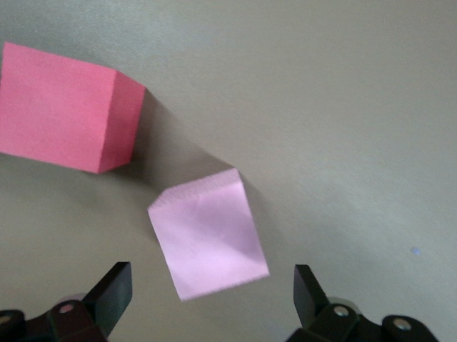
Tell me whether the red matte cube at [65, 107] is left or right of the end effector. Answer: left
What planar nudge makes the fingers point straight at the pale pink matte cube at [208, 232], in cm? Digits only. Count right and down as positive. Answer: (-0.2, -2.8)
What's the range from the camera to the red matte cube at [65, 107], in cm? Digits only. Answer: 15.1
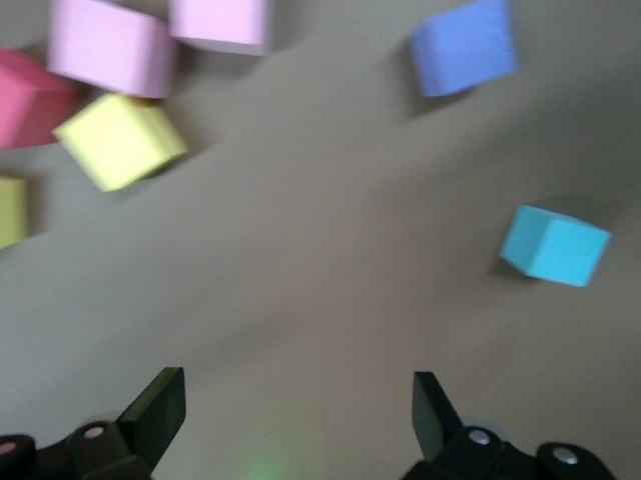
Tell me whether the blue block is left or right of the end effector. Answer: right
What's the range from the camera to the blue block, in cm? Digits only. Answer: 36.5
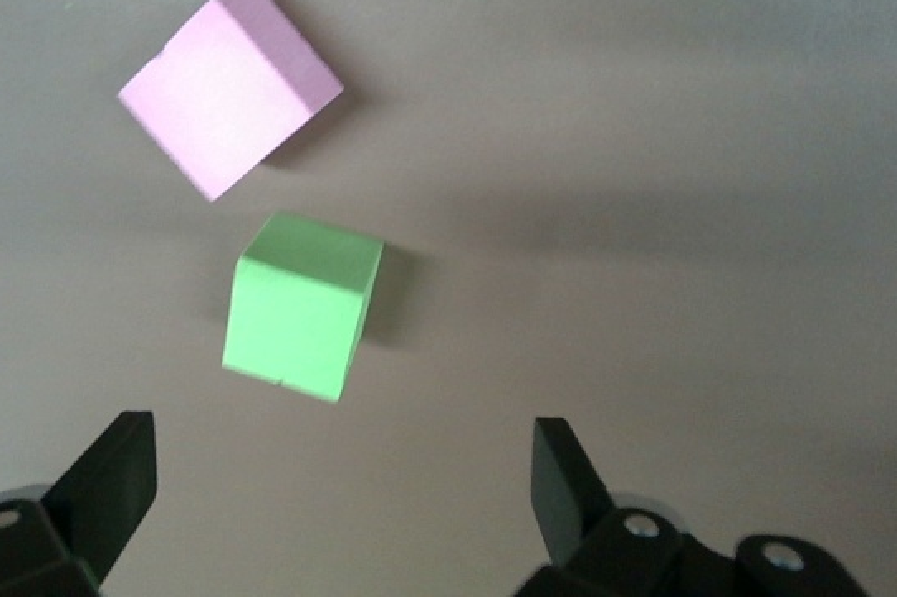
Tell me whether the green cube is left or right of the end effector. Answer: left
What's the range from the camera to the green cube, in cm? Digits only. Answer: 28.9
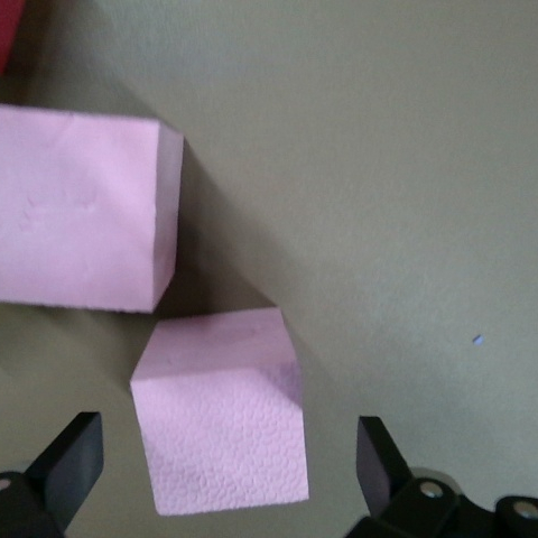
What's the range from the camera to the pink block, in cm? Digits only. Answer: 15.3
